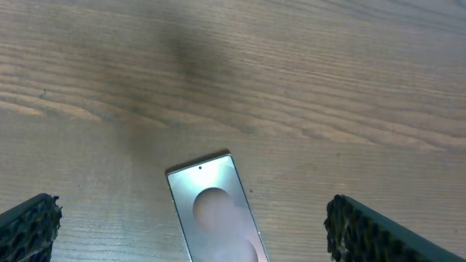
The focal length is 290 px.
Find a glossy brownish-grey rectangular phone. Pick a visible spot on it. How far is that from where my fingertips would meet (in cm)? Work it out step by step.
Where the fingertips would meet: at (193, 212), depth ≈ 9.5 cm
Glossy brownish-grey rectangular phone: at (222, 233), depth ≈ 29.1 cm
Ahead = object depth − fingertip depth = 29.1 − 9.5 = 19.6 cm
Right of the fingertips ≈ 2.8 cm
Down from the fingertips ≈ 9.1 cm
Straight-line distance = √(ahead² + right² + down²) = √(19.6² + 2.8² + 9.1²) = 21.8 cm
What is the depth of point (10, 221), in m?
0.074
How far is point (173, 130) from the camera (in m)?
0.325
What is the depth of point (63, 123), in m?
0.307
